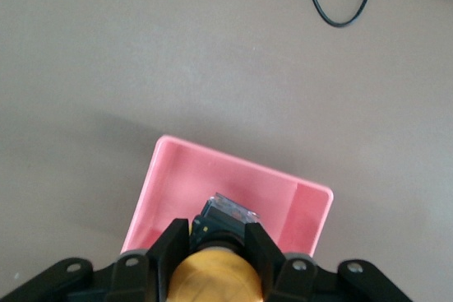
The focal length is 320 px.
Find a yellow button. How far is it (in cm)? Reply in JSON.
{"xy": [215, 285], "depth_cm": 12.2}
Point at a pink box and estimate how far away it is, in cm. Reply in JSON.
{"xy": [187, 172], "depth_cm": 31.0}
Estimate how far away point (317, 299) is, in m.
0.104
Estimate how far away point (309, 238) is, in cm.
26.3
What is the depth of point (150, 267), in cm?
11.9
